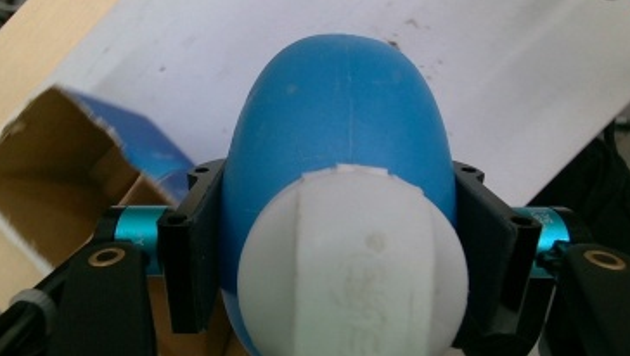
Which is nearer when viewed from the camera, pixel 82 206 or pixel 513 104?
pixel 82 206

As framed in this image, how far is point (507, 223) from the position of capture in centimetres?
7.7

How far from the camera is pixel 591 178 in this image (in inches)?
21.61

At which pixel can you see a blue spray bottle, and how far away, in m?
[338, 127], 0.082 m

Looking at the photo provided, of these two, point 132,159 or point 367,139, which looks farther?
point 132,159

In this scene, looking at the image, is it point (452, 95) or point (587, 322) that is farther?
point (452, 95)

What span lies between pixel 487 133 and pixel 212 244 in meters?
0.42

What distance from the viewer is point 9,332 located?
0.196 feet

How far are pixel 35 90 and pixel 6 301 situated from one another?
26.5cm

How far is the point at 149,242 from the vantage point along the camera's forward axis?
0.257ft

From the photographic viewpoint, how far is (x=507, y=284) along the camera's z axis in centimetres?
7.9

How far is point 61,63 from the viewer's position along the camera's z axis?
0.42 metres

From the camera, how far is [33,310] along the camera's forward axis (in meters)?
0.06

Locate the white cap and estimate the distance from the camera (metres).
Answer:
[352, 279], 0.056 metres

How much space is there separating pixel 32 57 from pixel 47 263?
298mm

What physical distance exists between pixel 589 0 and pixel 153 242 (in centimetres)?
54.8

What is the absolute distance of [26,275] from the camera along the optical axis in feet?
1.47

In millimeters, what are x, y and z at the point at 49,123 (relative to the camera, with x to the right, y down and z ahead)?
(-216, -44, 293)

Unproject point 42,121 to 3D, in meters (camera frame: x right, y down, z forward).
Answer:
(-0.215, -0.044, 0.284)
